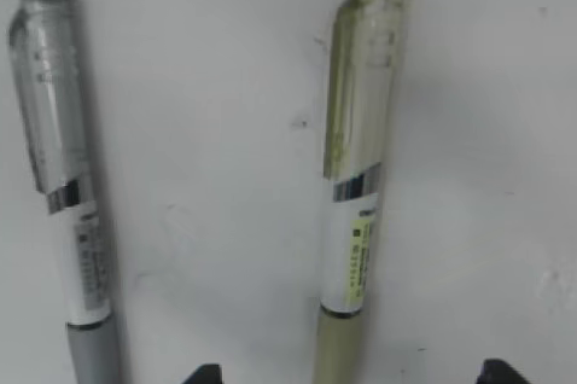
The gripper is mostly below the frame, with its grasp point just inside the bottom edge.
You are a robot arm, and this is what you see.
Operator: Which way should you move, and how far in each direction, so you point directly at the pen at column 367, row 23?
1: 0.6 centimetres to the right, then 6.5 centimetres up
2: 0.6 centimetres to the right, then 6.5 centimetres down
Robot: 1: 0.6 centimetres to the right, then 6.5 centimetres up
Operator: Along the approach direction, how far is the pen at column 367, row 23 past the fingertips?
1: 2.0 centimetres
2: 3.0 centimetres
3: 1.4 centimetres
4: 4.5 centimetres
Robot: 4: 4.5 centimetres
